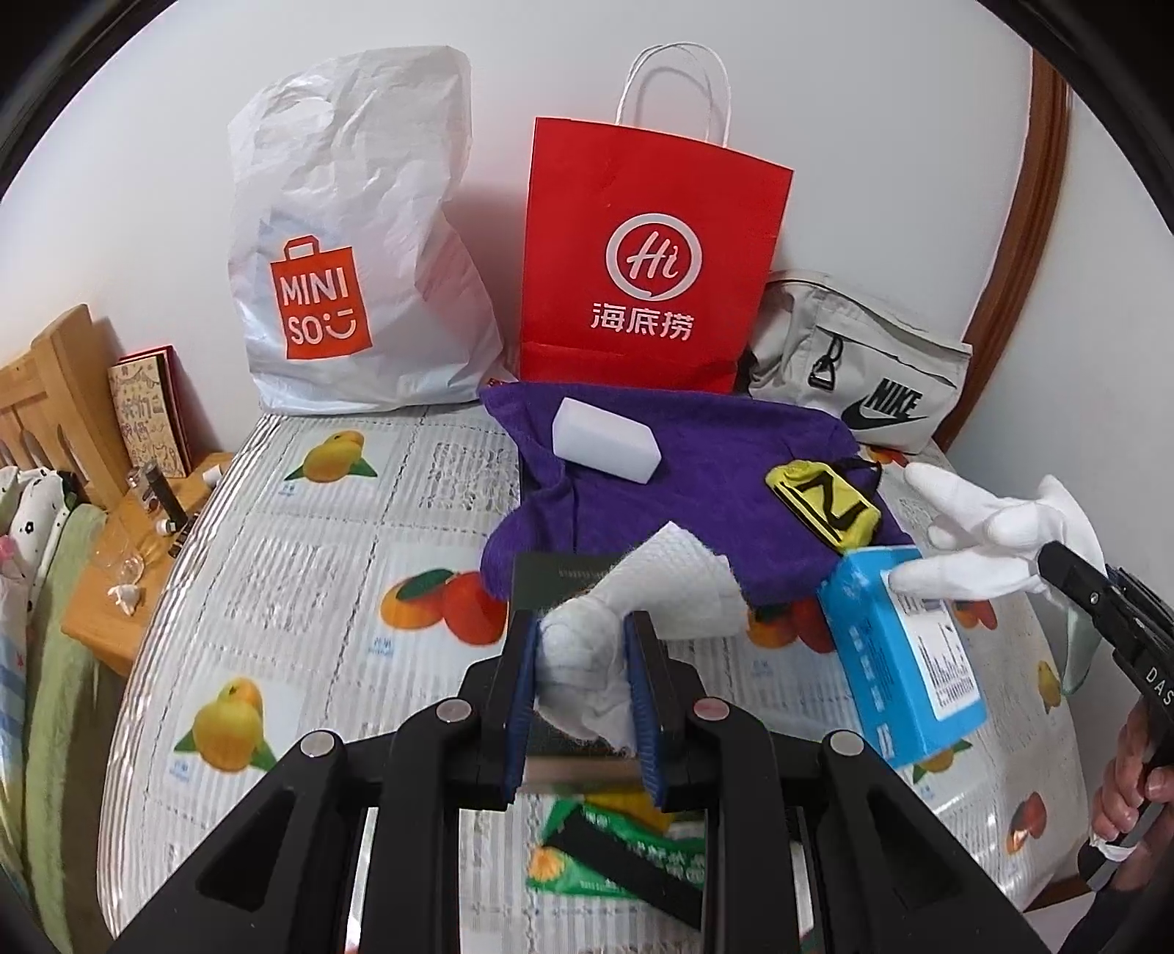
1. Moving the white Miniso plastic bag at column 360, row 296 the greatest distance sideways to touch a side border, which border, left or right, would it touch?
right
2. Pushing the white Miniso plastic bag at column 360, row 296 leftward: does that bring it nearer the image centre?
no
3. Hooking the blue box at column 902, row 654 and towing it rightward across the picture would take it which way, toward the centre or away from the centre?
away from the centre
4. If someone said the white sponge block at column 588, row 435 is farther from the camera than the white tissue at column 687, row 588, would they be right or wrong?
right
